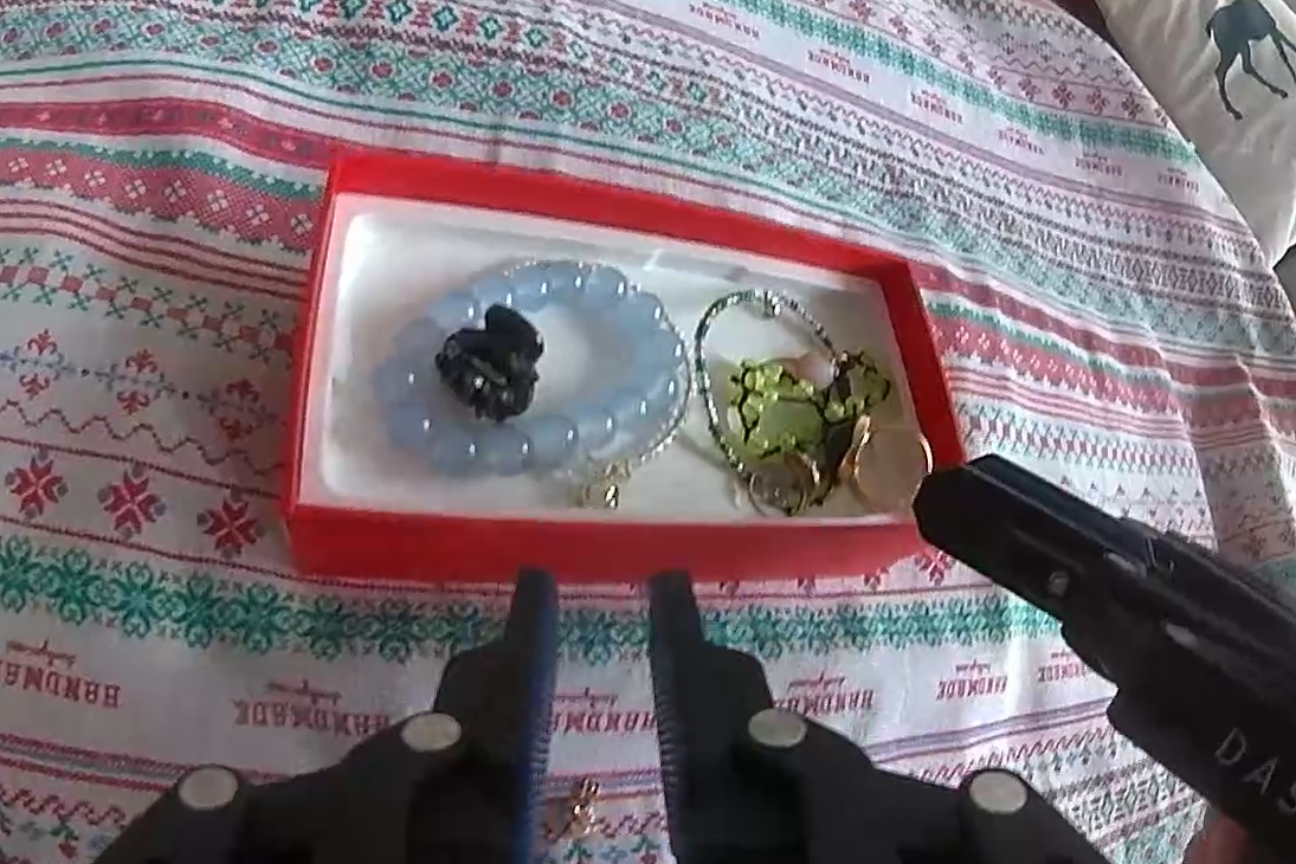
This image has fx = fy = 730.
Question: Tell me the width of the black hair clip in the real world. [centimetres] Roughly is fine.
Answer: I'd say 2 cm.

Question: Roughly how far is the red box at [598, 556] from the black hair clip at [491, 365] in the actual scene? [centimetres] Roughly is fine.
Answer: About 5 cm apart.

